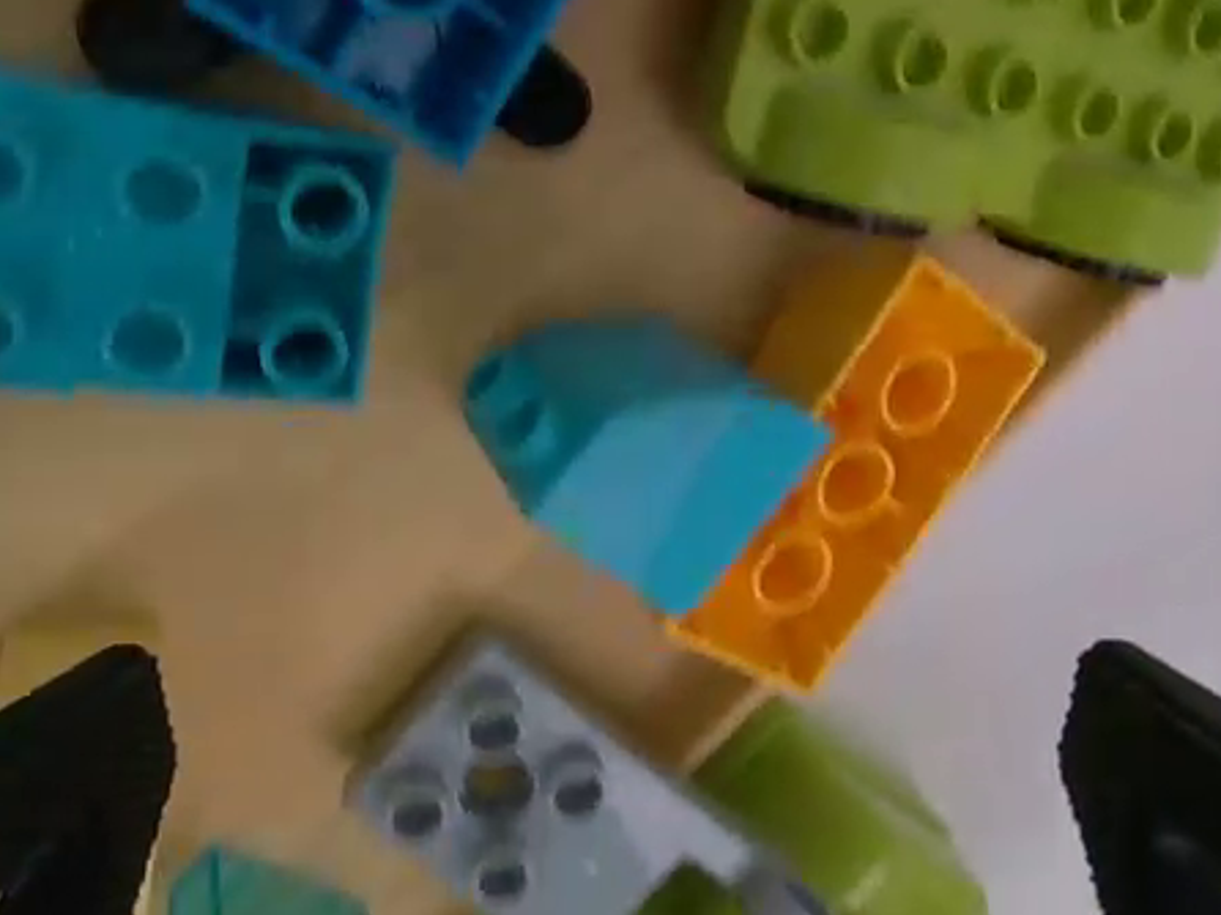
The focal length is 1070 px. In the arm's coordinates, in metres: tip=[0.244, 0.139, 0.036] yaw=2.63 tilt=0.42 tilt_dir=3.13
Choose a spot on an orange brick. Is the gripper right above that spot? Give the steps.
Orange brick: at (902, 439)
Going straight down, the gripper lands at: (492, 492)
Offset right in the image: about 0.065 m
Offset up in the image: about -0.004 m
Image right, in the arm's axes = (cos(yaw), sin(yaw)) = (cos(2.63), sin(2.63)) = (-0.872, 0.490)
Image up, in the arm's axes = (-sin(yaw), cos(yaw)) = (-0.490, -0.872)
Move = offset right * image right + offset up * image up = 0.065 * (-0.872, 0.490) + (-0.004) * (-0.490, -0.872) = (-0.055, 0.035) m
Target = tip + move = (0.244, 0.139) + (-0.055, 0.035) = (0.189, 0.174) m
Length of the move = sqrt((-0.055)^2 + 0.035^2) = 0.065 m
Lined up (within 0.02 m)? 0.065 >= 0.02, so no
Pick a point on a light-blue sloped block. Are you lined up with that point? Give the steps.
Light-blue sloped block: at (655, 450)
Going straight down, the gripper lands at: (492, 492)
Offset right in the image: about 0.019 m
Offset up in the image: about 0.006 m
Image right, in the arm's axes = (cos(yaw), sin(yaw)) = (cos(2.63), sin(2.63)) = (-0.872, 0.490)
Image up, in the arm's axes = (-sin(yaw), cos(yaw)) = (-0.490, -0.872)
Move = offset right * image right + offset up * image up = 0.019 * (-0.872, 0.490) + 0.006 * (-0.490, -0.872) = (-0.020, 0.004) m
Target = tip + move = (0.244, 0.139) + (-0.020, 0.004) = (0.224, 0.143) m
Length of the move = sqrt((-0.020)^2 + 0.004^2) = 0.02040 m
Lined up (within 0.02 m)? 0.02040 >= 0.02, so no
